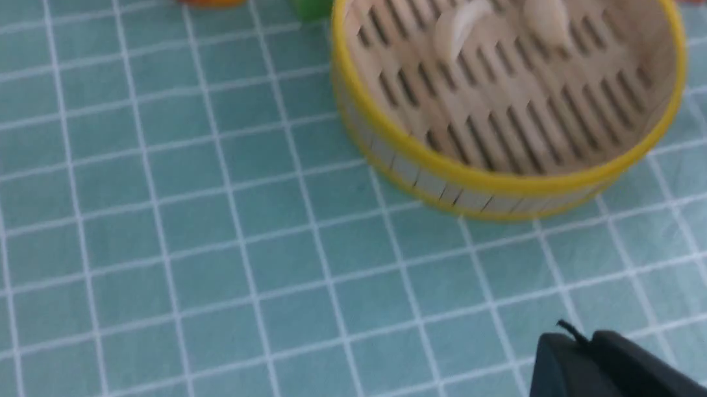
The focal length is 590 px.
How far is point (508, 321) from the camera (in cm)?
38.2
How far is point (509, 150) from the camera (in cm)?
39.0
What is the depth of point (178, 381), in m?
0.357
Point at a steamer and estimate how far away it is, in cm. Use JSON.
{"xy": [505, 183], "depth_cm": 35.0}
